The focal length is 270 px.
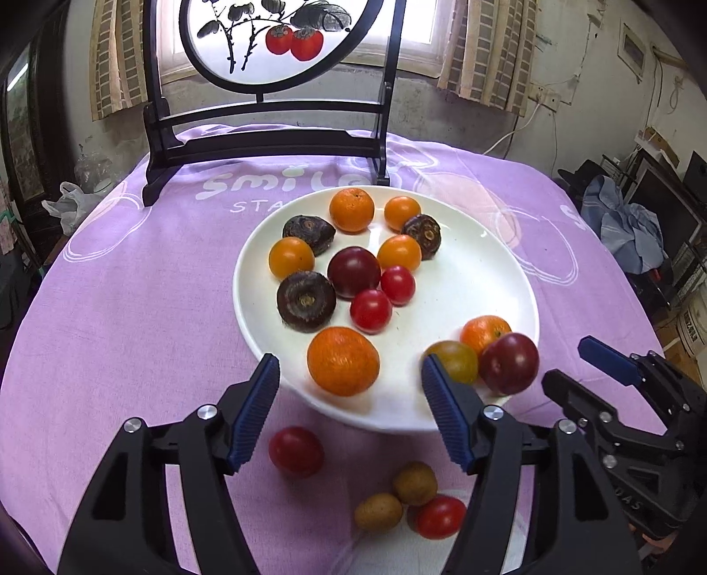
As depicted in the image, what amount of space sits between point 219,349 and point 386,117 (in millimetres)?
338

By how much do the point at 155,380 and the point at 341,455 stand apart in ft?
0.48

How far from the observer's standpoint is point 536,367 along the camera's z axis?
128mm

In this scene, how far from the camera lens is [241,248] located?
0.818 feet

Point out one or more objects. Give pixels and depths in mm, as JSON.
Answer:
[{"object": "dark plum", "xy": [354, 272], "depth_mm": 197}, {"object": "purple tablecloth", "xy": [133, 310], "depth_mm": 190}, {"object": "loose red tomato", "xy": [296, 450], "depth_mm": 128}, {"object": "dark brown fruit", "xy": [306, 301], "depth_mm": 188}, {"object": "large orange", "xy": [343, 361], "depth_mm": 146}, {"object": "white plate", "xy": [477, 283], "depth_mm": 246}]

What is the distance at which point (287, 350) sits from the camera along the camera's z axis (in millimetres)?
179

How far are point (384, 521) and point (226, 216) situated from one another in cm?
31.4

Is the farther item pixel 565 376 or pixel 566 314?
pixel 566 314

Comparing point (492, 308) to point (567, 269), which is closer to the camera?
point (492, 308)

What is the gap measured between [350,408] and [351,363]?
2.7 centimetres

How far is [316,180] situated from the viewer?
0.34m

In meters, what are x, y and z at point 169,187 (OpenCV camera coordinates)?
(-0.277, -0.159, 0.328)

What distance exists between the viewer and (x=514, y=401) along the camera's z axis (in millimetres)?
176

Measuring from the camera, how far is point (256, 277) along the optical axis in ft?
0.68

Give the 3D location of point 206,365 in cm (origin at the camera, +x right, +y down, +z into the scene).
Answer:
(-10.4, 5.4, 17.4)

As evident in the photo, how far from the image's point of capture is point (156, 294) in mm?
204

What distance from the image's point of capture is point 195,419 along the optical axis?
67 millimetres

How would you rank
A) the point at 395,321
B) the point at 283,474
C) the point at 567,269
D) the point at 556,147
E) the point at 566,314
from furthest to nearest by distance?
the point at 556,147 → the point at 567,269 → the point at 566,314 → the point at 395,321 → the point at 283,474
